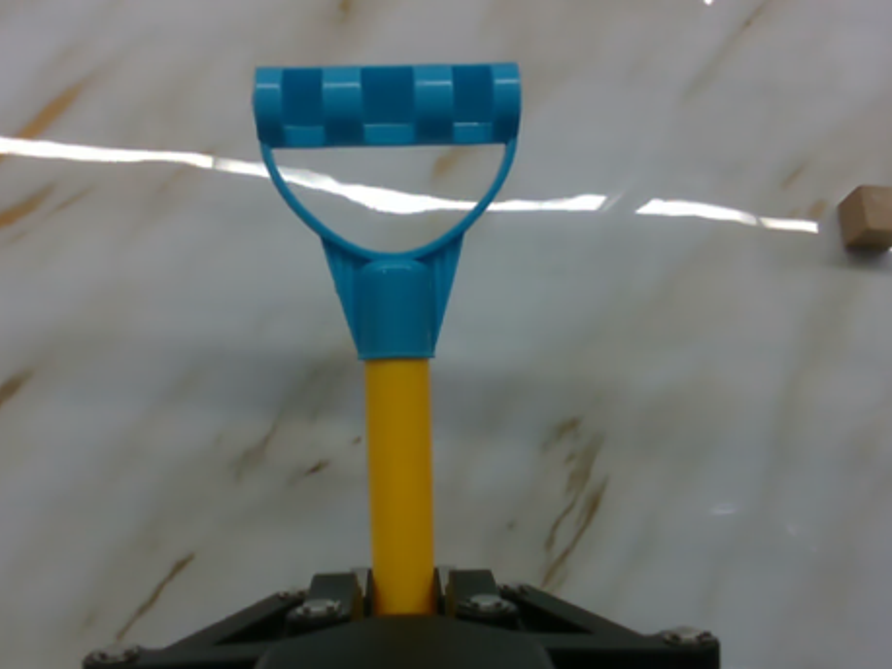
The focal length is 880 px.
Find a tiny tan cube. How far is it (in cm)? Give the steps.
Position in the image: (875, 211)
Endpoints: (876, 187), (876, 249)
Size in the image = 249 - 187 = 62 px
Actual size ≈ 2.5 cm
Depth = focal length × actual size / size in the image = 880 × 2.5 / 62 = 35.5 cm
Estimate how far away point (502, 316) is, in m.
0.344
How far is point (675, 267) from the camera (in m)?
0.354
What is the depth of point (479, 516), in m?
0.319
